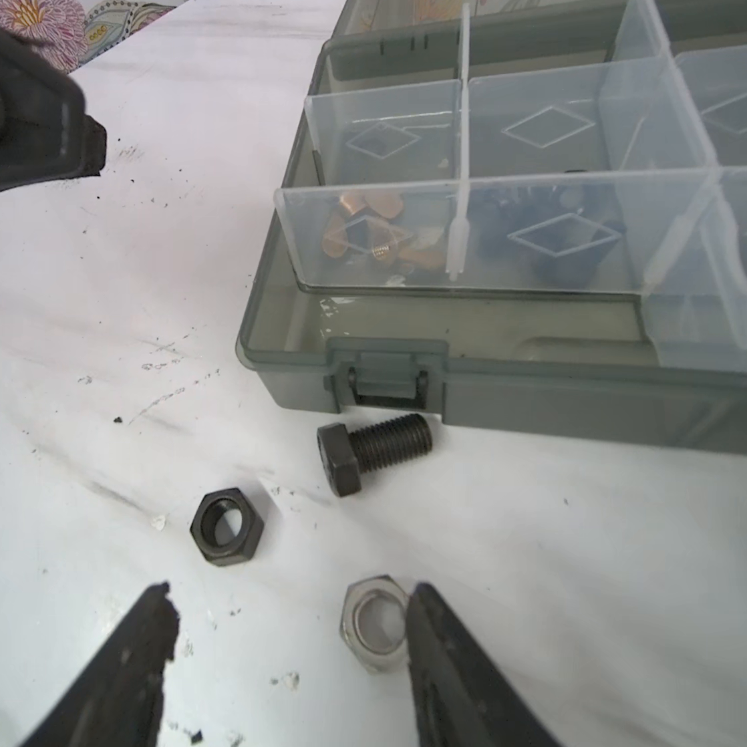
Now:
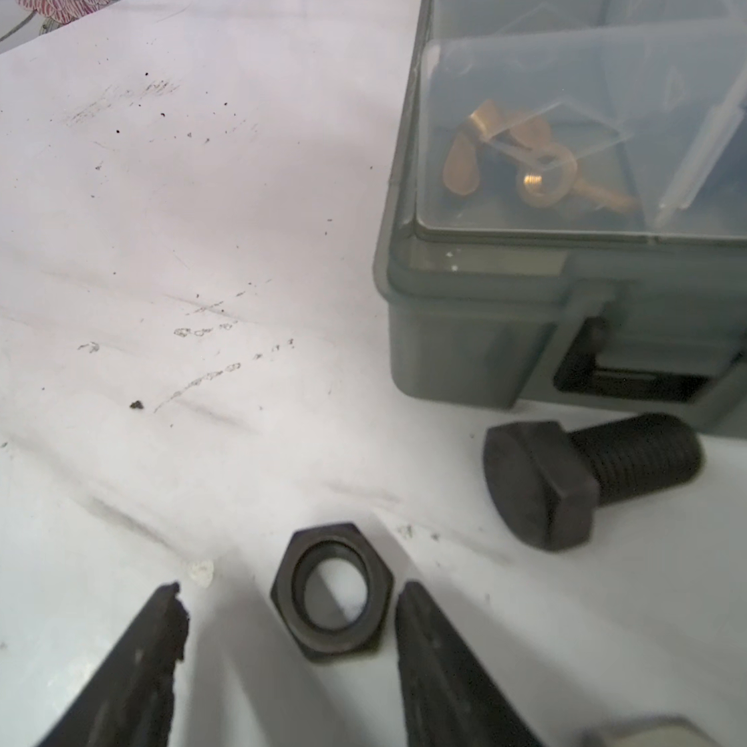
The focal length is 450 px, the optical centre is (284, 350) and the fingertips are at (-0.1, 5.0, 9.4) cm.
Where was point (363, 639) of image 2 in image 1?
[236, 548]
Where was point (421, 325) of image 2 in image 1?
[266, 375]
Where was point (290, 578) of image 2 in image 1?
[200, 521]
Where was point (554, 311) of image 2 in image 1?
[325, 369]
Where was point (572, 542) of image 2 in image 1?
[351, 491]
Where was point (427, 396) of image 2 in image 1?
[294, 408]
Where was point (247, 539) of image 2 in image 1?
[185, 501]
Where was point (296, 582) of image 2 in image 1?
[205, 523]
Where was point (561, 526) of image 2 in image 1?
[340, 484]
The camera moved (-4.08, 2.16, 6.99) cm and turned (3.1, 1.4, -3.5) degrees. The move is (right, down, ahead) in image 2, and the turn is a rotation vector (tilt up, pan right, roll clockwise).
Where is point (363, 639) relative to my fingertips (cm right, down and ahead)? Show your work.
Match in image 1: (236, 548)
Lens distortion: small
Corrected for the turn = (236, 548) rotated by (-3.1, -1.4, 3.5) degrees = (210, 575)
Parallax in x = 210 - 363 = -153 px
Pixels from centre = 210 - 284 = -74 px
Depth = (focal length × move right - pixels from centre × move ahead) / parallax = (450 × (-4.08) - (-74) × 6.99) / (-153) = (-1836 - (-517.26)) / (-153) = -1318.74 / (-153) = 8.6 cm
Right of the camera ≈ 1.5 cm
Down from the camera ≈ 5.2 cm
Offset = (right, down, depth) - fingertips = (1.5, 5.2, 8.6) - (-0.1, 5.0, 9.4) = (1.6, 0.2, -0.8) cm
Is that point where the fingertips would close? yes
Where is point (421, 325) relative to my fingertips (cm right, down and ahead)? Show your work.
Match in image 1: (266, 375)
Lens distortion: small
Corrected for the turn = (266, 375) rotated by (-3.1, -1.4, 3.5) degrees = (253, 398)
Parallax in x = 253 - 421 = -168 px
Pixels from centre = 253 - 284 = -31 px
Depth = (focal length × move right - pixels from centre × move ahead) / parallax = (450 × (-4.08) - (-31) × 6.99) / (-168) = (-1836 - (-216.69)) / (-168) = -1619.31 / (-168) = 9.6 cm
Right of the camera = (x - centre x) × depth / focal length = (421 - 284) × 9.6 / 450 = 2.9 cm
Down from the camera = (y - centre y) × depth / focal length = (325 - 350) × 9.6 / 450 = -0.5 cm
Offset = (right, down, depth) - fingertips = (2.9, -0.5, 9.6) - (-0.1, 5.0, 9.4) = (3.0, -5.5, 0.2) cm
Is that point where the fingertips would close? no
